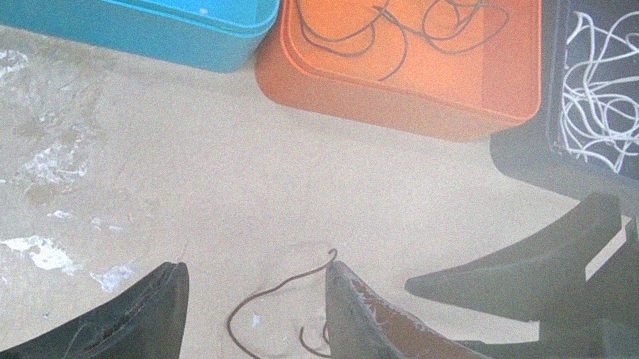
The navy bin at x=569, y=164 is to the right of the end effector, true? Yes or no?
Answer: Yes.
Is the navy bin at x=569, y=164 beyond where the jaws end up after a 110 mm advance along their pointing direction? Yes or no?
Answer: Yes.
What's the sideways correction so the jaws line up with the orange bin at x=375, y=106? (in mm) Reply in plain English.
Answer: Around 70 mm to the right.
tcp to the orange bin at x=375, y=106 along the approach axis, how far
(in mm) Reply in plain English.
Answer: About 159 mm, forward only.
